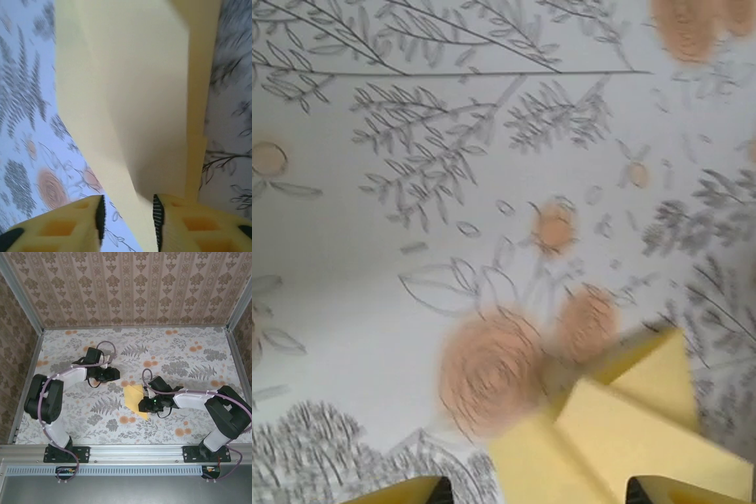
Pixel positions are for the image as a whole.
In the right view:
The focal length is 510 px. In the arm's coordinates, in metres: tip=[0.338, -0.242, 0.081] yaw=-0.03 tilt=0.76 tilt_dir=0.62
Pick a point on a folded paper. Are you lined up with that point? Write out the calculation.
Folded paper: at (632, 442)
Where the gripper would land if it went straight down: (399, 430)
Gap right in the picture ≈ 0.085 m
Gap up in the picture ≈ -0.016 m
Picture right, in the arm's axes = (cos(yaw), sin(yaw)) = (cos(-0.03), sin(-0.03)) = (1.000, -0.030)
Picture up, in the arm's axes = (-sin(yaw), cos(yaw)) = (0.030, 1.000)
Move = gap right * picture right + gap up * picture up = 0.085 * (1.000, -0.030) + (-0.016) * (0.030, 1.000) = (0.085, -0.019) m
New position = tip + move = (0.338, -0.242) + (0.085, -0.019) = (0.423, -0.261) m
Length of the move = sqrt(0.085^2 + (-0.019)^2) = 0.087 m
Lined up (within 0.02 m)? 0.087 >= 0.02, so no
